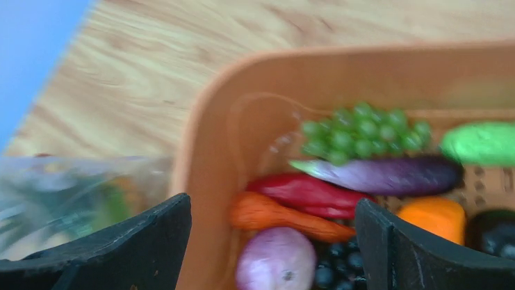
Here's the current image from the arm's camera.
Query: With a horizontal ruler's zero at the left edge of the photo, which has the larger reading, the purple eggplant or the red pepper at column 296, row 189?
Result: the purple eggplant
Query: To check whether a tray fits between them, you run a ruler from the red pepper at column 296, row 189 toward the purple eggplant. Which way in the picture does it point, left or right?
Result: right
